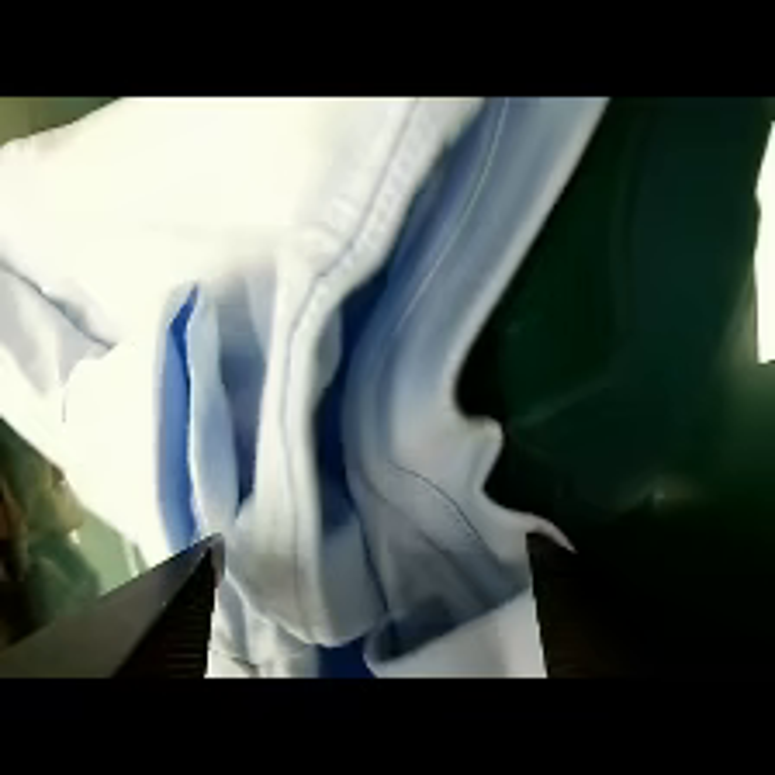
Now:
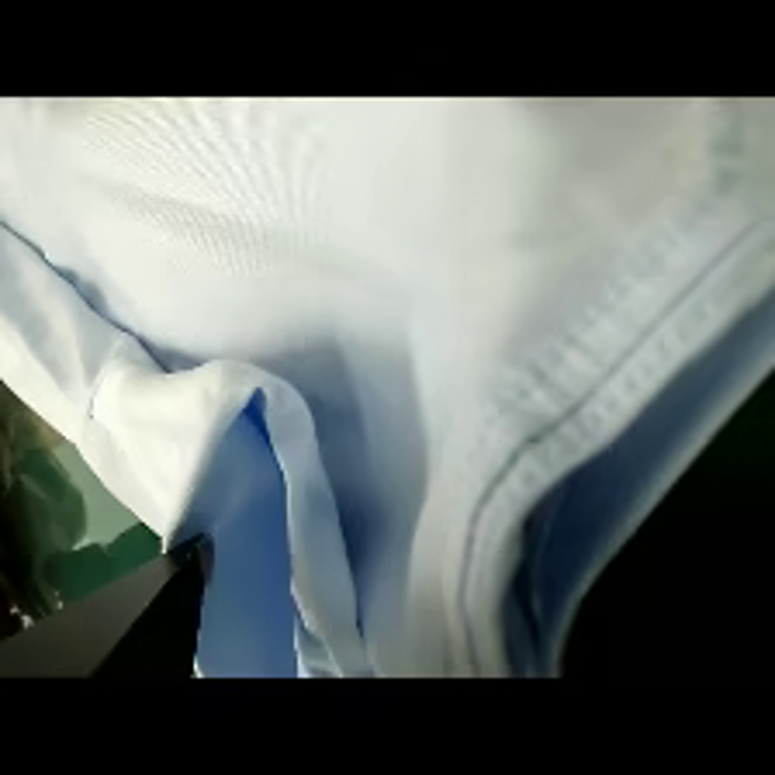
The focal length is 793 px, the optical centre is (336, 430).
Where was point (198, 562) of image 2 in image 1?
on the gripper
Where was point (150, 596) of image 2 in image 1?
on the gripper
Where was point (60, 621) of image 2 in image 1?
on the gripper
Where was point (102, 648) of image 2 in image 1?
on the gripper
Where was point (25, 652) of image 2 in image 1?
on the gripper
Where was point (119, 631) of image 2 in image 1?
on the gripper
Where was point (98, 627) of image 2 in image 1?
on the gripper
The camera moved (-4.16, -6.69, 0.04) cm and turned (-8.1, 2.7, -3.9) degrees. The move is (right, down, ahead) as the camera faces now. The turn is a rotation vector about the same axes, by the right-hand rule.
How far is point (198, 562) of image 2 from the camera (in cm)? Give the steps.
In image 1: it moves with the camera, so can't triangulate
Depth by eye ≈ 15.7 cm
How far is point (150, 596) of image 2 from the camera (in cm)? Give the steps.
In image 1: it moves with the camera, so can't triangulate
Depth by eye ≈ 13.3 cm
